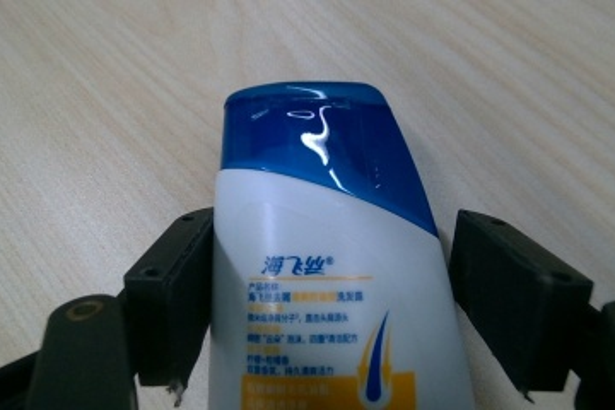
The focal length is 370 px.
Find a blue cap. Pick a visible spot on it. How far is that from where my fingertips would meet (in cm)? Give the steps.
Where the fingertips would meet: at (329, 233), depth ≈ 11.2 cm
Blue cap: at (311, 132), depth ≈ 8.3 cm
Forward = object depth - fingertip depth = 8.3 - 11.2 = -2.9 cm
Right of the fingertips ≈ -0.6 cm
Down from the fingertips ≈ -2.5 cm
Distance = √(forward² + right² + down²) = √((-2.9)² + (-0.6)² + (-2.5)²) = 3.9 cm
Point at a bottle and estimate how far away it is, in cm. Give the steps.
Position in the image: (333, 330)
Edges: (214, 246), (439, 246)
Apparent size = 439 - 214 = 225 px
True size ≈ 4.6 cm
Distance from the camera = focal length · true size / apparent size = 370 · 4.6 / 225 = 7.6 cm
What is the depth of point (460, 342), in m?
0.071
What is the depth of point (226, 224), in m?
0.073
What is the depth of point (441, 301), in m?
0.073
